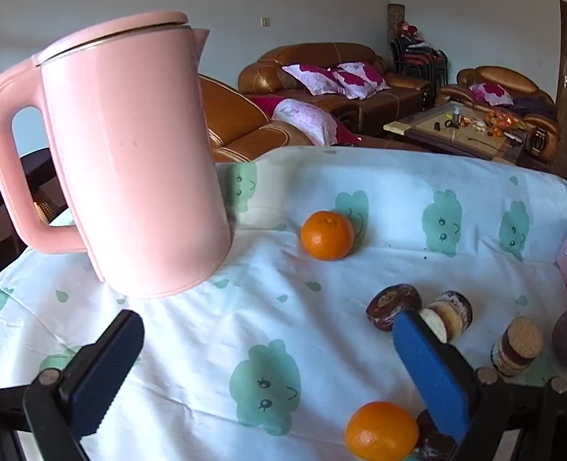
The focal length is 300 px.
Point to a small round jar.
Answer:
(517, 345)

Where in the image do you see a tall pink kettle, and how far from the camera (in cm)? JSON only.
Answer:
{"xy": [124, 166], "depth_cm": 17.5}

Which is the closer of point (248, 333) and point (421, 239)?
point (248, 333)

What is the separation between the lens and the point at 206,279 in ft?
0.831

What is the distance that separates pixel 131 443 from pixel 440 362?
0.571 feet

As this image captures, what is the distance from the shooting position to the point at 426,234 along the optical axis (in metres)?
0.267

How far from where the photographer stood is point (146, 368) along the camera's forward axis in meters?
0.177

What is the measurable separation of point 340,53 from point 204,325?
3254 mm

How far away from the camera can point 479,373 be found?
0.064 meters

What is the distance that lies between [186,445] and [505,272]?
29.3 cm

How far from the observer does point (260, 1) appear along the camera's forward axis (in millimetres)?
2147

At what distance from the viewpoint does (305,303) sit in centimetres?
22.0

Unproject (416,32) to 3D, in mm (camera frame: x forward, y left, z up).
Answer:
(3274, -1924, 2777)

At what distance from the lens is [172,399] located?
6.29 inches

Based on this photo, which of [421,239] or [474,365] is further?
[421,239]

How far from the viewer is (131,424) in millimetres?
141

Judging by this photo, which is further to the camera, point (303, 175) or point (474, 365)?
point (303, 175)

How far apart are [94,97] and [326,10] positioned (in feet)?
11.597

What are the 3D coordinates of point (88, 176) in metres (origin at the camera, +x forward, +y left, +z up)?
(0.172, 0.133, 0.037)
